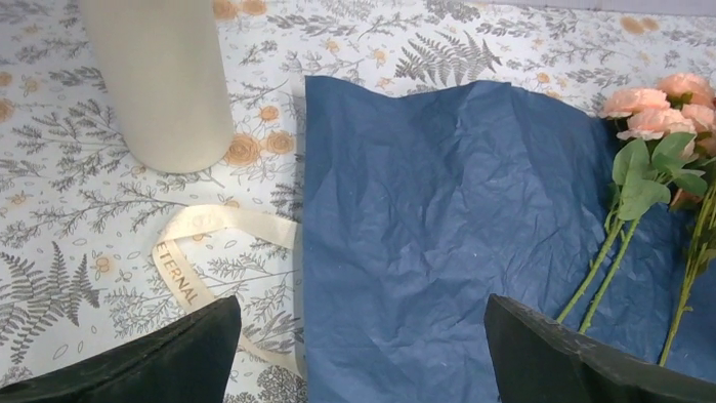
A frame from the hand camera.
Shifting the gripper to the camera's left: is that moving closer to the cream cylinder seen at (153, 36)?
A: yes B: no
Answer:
A
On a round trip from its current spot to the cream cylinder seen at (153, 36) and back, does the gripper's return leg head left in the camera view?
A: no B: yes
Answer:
A
